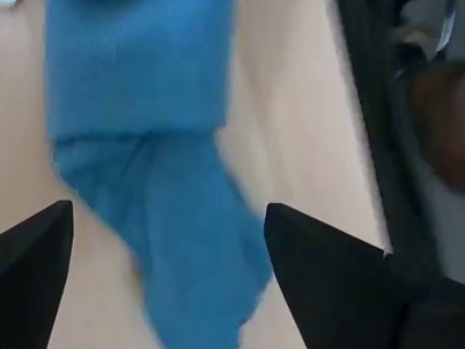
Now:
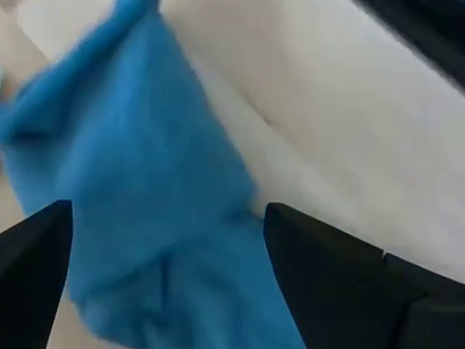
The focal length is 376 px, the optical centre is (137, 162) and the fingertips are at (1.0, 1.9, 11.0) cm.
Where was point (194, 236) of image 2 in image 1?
[170, 132]
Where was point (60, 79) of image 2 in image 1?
out of view
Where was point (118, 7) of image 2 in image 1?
out of view
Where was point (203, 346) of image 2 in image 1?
[136, 216]
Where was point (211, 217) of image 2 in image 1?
[188, 126]
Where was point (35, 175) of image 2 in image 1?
[74, 24]
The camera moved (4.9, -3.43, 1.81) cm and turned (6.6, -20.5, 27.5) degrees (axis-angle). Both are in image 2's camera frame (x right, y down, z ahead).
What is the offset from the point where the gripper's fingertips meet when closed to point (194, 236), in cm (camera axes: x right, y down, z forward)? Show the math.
In image 1: (170, 132)
Lens distortion: small
With the camera's turn undone = (170, 132) rotated by (-6.6, 20.5, -27.5) degrees = (301, 127)
Shift in y = 127 − 236 = -109 px
Pixels from centre = 127 − 162 = -35 px
Depth = (focal length × move down − pixels from centre × move ahead) / shift = (376 × (-3.43) − (-35) × 1.81) / (-109) = (-1289.68 − (-63.35)) / (-109) = -1226.33 / (-109) = 11.3 cm
Right of the camera = (x − centre x) × depth / focal length = (194 − 137) × 11.3 / 376 = 1.7 cm
Down from the camera = (y − centre y) × depth / focal length = (236 − 162) × 11.3 / 376 = 2.2 cm
From the fingertips = (right, down, depth) − fingertips = (1.7, 2.2, 11.3) − (1.0, 1.9, 11.0) = (0.7, 0.3, 0.3) cm
Between the fingers? yes
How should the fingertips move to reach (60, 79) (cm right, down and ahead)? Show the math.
In image 1: out of view, so can't triangulate
Depth ≈ 12.7 cm
Right of the camera = (x − centre x) × depth / focal length = (60 − 137) × 12.7 / 376 = -2.6 cm
Down from the camera = (y − centre y) × depth / focal length = (79 − 162) × 12.7 / 376 = -2.8 cm
From the fingertips = (right, down, depth) − fingertips = (-2.6, -2.8, 12.7) − (1.0, 1.9, 11.0) = (-3.6, -4.7, 1.7) cm
Between the fingers? no
